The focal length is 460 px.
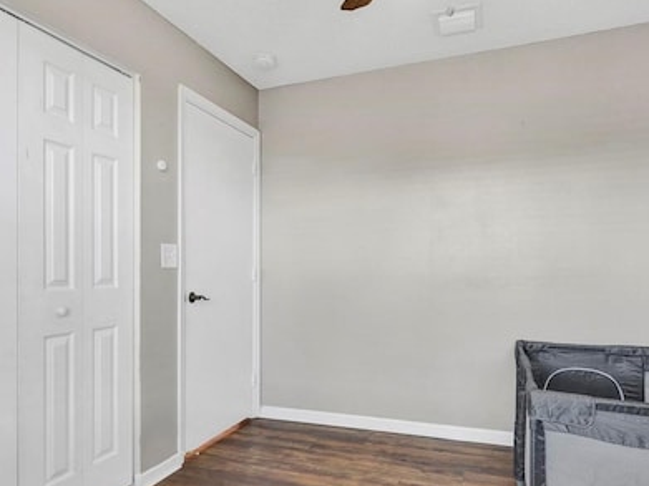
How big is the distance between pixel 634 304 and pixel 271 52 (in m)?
2.75

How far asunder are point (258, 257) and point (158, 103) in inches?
56.0

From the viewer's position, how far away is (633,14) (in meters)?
2.74

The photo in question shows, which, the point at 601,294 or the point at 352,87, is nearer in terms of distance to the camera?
the point at 601,294

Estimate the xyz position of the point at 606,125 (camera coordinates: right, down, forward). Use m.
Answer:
(1.70, -0.70, 2.89)

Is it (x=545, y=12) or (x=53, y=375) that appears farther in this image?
(x=545, y=12)

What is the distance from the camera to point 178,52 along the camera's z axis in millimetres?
2745

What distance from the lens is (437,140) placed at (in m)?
3.23

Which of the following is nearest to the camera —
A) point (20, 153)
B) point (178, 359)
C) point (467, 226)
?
point (20, 153)

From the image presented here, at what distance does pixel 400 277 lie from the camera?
3.24m

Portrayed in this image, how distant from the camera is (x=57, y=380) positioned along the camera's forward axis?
6.22ft

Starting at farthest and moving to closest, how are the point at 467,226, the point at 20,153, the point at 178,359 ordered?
1. the point at 467,226
2. the point at 178,359
3. the point at 20,153

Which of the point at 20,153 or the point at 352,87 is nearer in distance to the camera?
the point at 20,153

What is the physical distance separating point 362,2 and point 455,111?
1514 mm

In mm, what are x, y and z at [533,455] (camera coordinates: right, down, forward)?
(779, 799, 1699)

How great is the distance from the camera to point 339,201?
3.43 m

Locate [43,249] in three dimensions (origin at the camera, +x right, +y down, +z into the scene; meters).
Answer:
(-1.17, 0.03, 1.86)

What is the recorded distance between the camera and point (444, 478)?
2.48 m

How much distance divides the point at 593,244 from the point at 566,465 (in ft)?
5.40

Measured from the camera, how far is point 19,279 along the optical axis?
175 cm

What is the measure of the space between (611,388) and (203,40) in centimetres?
316

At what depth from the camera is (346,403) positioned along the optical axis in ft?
10.8

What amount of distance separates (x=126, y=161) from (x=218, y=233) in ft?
2.99
